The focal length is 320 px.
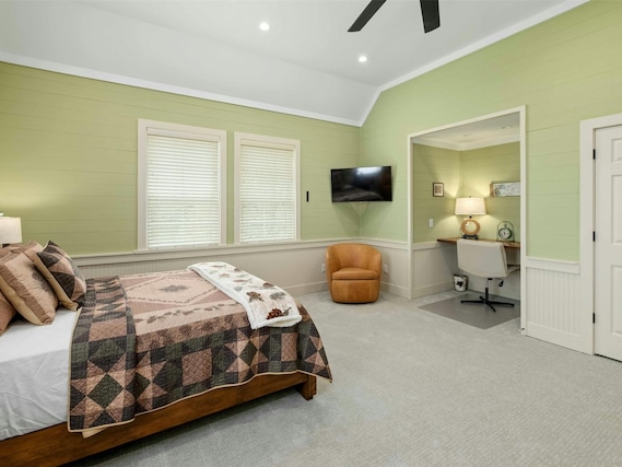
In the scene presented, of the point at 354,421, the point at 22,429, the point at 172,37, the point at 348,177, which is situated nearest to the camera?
the point at 22,429

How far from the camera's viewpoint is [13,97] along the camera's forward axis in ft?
10.4

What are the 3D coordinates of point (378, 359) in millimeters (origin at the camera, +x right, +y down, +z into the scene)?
(621, 1163, 2975)

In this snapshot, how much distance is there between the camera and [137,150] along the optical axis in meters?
3.83

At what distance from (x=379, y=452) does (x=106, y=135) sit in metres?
4.08

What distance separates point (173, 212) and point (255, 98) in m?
2.01

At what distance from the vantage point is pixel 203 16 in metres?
3.25

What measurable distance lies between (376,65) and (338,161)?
1.59 metres

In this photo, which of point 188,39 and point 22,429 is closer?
point 22,429

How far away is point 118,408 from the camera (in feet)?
5.33

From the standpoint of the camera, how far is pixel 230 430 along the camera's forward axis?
6.57 feet

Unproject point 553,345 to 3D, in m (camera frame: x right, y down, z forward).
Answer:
(2.47, 1.14, 3.34)

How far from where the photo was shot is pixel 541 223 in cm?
345

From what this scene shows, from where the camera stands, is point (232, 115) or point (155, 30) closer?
point (155, 30)

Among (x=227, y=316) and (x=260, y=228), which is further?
(x=260, y=228)

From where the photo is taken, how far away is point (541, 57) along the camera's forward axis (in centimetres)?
339

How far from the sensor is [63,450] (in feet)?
5.18

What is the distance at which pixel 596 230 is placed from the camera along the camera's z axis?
122 inches

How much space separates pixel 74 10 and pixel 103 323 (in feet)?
10.4

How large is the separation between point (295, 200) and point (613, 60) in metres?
3.82

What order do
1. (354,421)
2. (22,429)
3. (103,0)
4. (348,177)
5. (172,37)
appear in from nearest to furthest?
(22,429) → (354,421) → (103,0) → (172,37) → (348,177)

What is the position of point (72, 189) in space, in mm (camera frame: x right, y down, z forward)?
(-2657, -486, 3487)

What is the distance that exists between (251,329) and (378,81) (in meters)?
4.49
